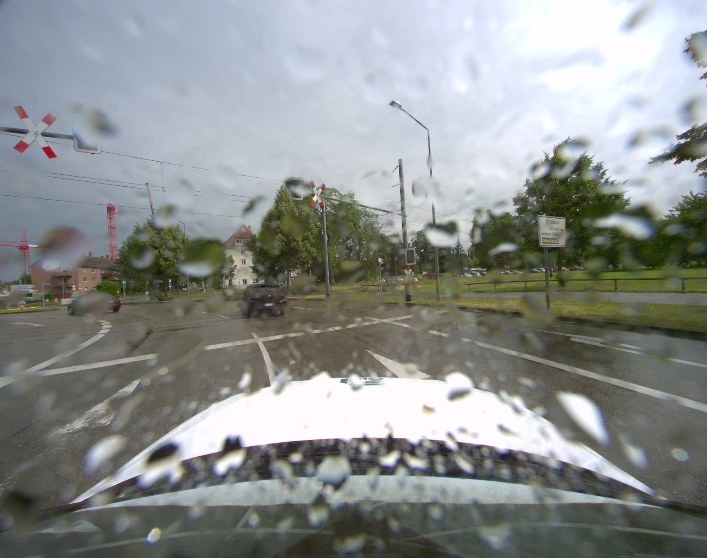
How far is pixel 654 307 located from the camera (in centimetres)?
889

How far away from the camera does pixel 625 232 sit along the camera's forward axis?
129 ft

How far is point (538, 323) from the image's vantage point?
7705mm

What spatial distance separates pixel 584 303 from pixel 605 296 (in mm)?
2898

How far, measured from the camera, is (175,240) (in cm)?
3538

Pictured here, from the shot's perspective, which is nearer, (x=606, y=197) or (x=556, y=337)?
(x=556, y=337)

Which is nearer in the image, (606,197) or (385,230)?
(606,197)

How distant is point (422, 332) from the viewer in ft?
23.9

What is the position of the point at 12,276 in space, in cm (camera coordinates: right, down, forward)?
(-3833, -5, 2926)

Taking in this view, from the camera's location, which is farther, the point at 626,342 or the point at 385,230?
the point at 385,230

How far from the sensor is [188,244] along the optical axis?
36150mm

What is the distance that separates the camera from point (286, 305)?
12.0 meters

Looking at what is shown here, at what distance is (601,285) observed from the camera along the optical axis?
16.5 metres

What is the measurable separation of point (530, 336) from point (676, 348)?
2.24m

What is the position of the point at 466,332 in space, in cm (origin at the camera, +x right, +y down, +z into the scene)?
(281, 142, 690)

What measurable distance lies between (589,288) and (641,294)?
312 cm

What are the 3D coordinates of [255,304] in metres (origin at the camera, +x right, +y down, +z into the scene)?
(-4.40, 1.15, 11.36)

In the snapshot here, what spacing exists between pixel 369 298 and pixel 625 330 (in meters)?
14.7

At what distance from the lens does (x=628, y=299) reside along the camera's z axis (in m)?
10.9

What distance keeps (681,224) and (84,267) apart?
122313mm

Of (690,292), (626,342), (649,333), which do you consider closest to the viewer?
(626,342)

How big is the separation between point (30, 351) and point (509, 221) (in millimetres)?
25416

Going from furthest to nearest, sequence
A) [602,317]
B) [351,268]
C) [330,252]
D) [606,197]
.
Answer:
[351,268] > [330,252] > [606,197] > [602,317]
